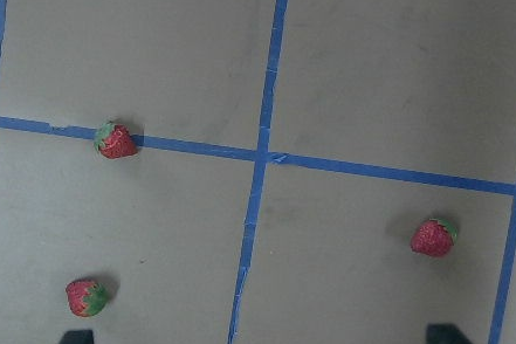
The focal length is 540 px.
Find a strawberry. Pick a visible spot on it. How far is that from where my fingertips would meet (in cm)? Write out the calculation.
Where the fingertips would meet: pixel (257, 340), depth ≈ 16.0 cm
Strawberry: pixel (433, 239), depth ≈ 46.5 cm
Ahead = object depth − fingertip depth = 46.5 − 16.0 = 30.5 cm
Right of the fingertips ≈ 17.4 cm
Down from the fingertips ≈ 2.3 cm
Straight-line distance = √(ahead² + right² + down²) = √(30.5² + 17.4² + 2.3²) = 35.2 cm
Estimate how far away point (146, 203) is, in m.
0.487
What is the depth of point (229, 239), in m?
0.490
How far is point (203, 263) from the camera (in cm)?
49.1
